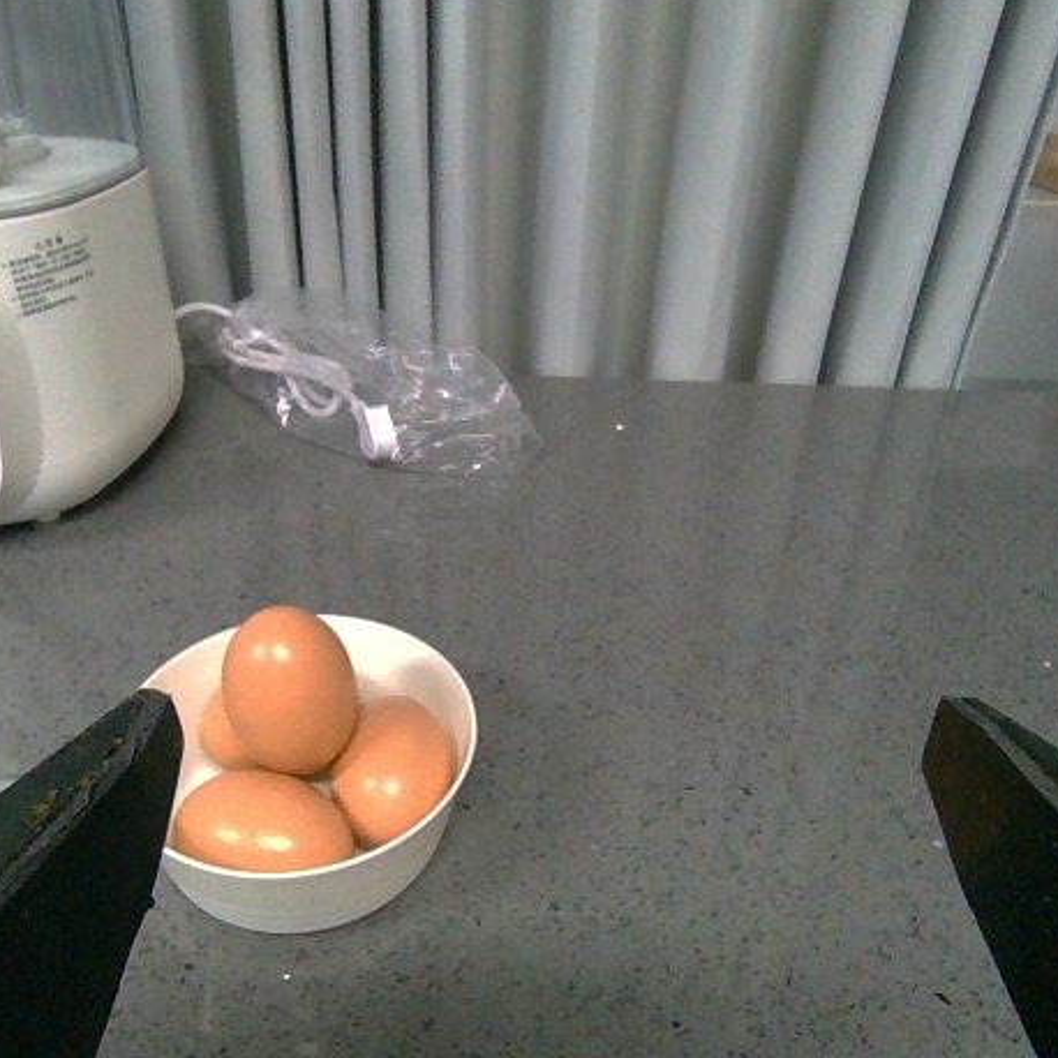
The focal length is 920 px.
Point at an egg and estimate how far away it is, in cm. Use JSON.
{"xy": [255, 821], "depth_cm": 27.9}
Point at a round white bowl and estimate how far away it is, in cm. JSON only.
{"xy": [326, 897], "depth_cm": 27.1}
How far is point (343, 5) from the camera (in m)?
0.56
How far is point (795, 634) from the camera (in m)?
0.43
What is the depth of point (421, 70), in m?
0.59
